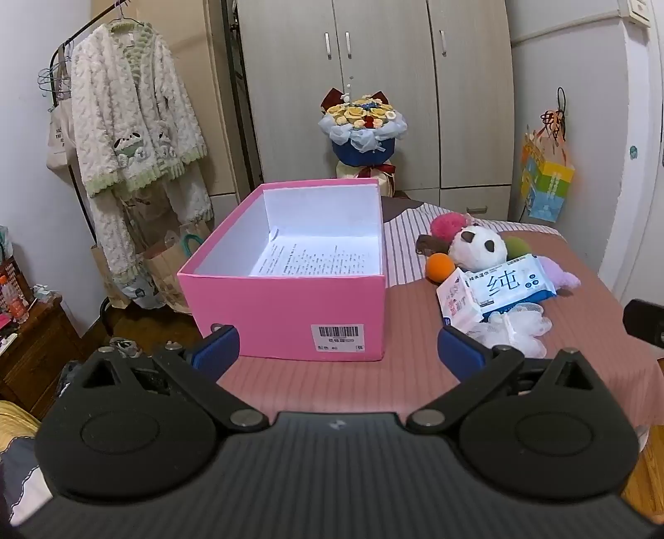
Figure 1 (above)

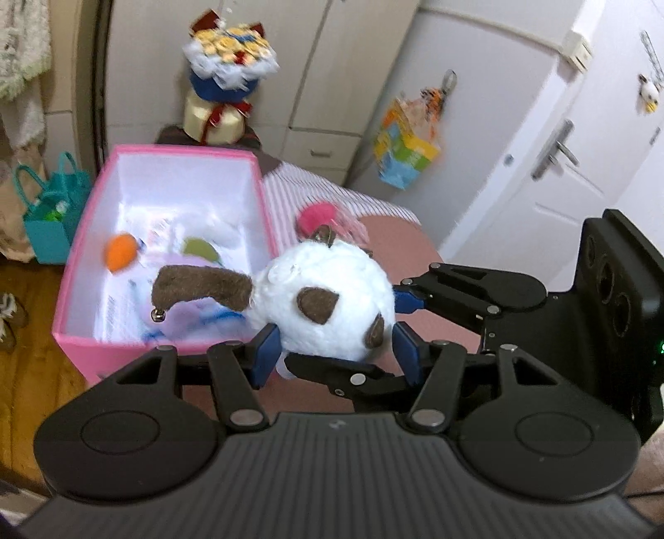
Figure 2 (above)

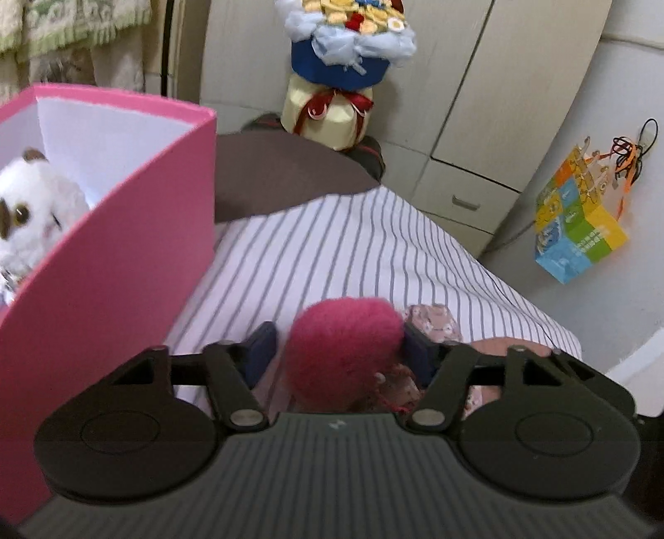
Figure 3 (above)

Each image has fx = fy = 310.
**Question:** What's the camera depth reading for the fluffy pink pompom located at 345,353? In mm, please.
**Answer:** about 129 millimeters

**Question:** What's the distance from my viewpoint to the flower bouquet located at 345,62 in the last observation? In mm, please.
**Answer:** about 460 millimeters

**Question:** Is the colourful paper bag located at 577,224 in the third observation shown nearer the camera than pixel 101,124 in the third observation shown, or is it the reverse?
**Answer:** pixel 101,124 in the third observation shown

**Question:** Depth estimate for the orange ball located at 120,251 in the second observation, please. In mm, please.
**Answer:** about 311 millimeters

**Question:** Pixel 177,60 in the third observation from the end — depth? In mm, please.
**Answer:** about 1002 millimeters

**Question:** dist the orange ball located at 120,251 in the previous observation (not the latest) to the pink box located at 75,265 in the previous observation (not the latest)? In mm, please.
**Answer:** about 110 millimeters

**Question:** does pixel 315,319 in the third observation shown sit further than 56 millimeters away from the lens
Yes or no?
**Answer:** yes

